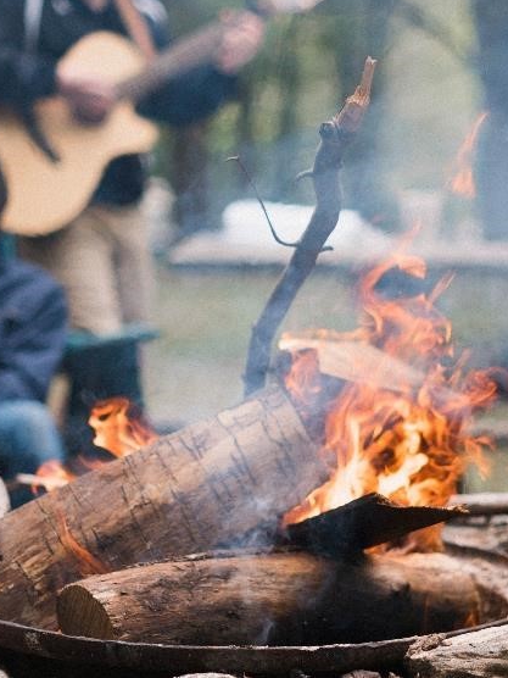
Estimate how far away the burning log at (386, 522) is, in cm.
265.6
